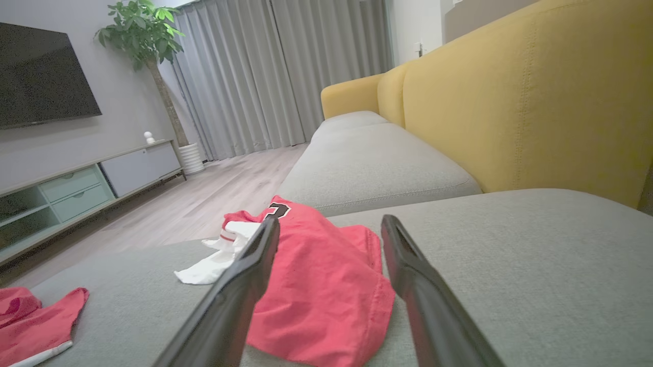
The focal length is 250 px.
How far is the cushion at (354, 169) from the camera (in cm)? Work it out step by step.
Real span ≈ 49.3 cm
Opposite edges: (285, 180), (444, 156)
Span in pixels = √((444 − 285)² + (180 − 156)²) = 161 px
Distance from the camera = focal length × real span / span in pixels = 250 × 49.3 / 161 = 76.6 cm
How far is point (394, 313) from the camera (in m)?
0.227
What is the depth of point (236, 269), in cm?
8.1
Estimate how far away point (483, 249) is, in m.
0.285
